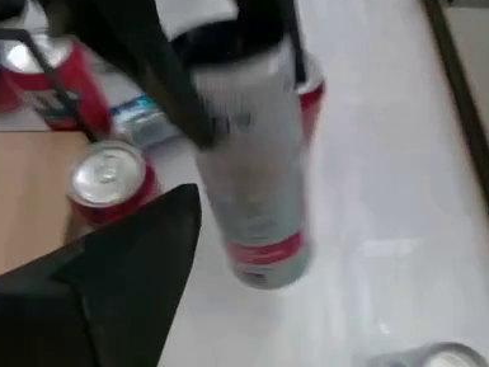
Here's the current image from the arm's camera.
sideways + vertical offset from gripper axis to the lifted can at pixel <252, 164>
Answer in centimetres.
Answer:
left: 3.6 / down: 2.5
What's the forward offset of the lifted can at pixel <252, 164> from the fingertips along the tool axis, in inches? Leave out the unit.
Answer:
3.2
